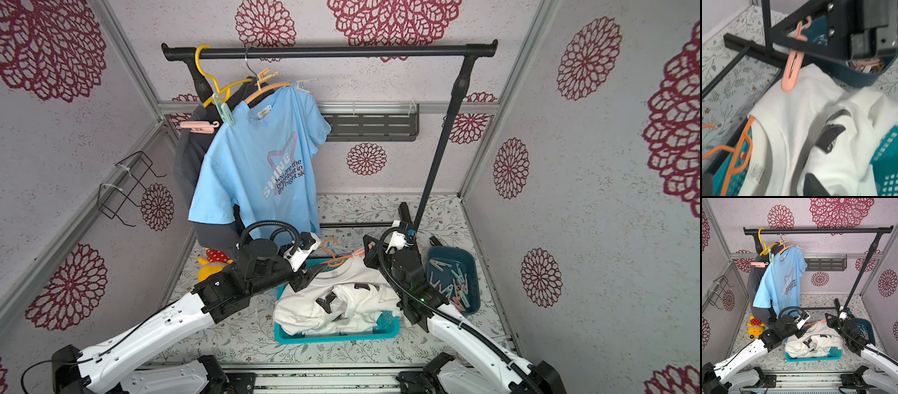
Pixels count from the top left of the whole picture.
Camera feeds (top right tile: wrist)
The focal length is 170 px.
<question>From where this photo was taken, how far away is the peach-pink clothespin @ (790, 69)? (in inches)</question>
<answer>The camera is 7.5in from the peach-pink clothespin @ (790, 69).</answer>
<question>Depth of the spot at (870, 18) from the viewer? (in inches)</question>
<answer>About 5.3in.</answer>
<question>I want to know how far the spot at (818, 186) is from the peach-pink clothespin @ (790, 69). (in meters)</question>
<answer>Estimated: 0.127m.</answer>
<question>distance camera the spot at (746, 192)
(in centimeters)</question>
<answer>The depth is 26.1cm.</answer>
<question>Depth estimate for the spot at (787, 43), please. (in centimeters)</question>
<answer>Approximately 16.9cm.</answer>
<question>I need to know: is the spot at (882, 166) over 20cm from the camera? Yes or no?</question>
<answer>yes</answer>
